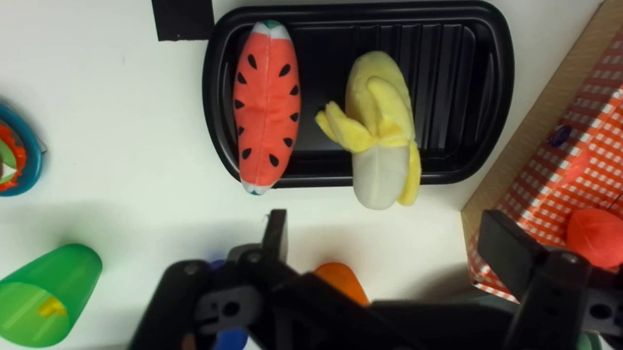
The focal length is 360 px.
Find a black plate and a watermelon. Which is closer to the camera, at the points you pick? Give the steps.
Black plate: at (444, 38), depth ≈ 30.3 cm
Watermelon: at (266, 89), depth ≈ 27.2 cm
Compare the depths: 27.2 < 30.3
Closer to the camera: watermelon
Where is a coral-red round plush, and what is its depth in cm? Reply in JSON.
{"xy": [595, 226], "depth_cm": 32.5}
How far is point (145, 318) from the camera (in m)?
0.09
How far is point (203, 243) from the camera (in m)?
0.39
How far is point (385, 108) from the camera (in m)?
0.26
